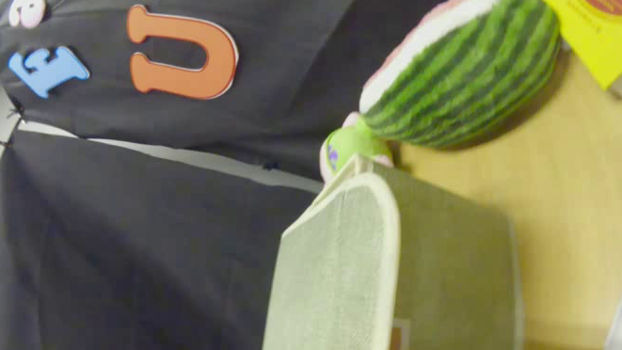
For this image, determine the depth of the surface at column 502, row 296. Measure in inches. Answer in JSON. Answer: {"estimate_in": 7.0}
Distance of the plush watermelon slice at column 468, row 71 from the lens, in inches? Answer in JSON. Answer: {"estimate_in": 9.2}
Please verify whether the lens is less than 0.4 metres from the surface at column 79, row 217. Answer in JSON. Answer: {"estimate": false}
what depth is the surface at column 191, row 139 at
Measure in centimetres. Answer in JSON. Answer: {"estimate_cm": 88.0}
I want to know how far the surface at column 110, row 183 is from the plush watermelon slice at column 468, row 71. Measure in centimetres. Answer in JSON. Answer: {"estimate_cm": 94.3}
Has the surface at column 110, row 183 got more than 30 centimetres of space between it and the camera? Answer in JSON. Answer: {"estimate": true}
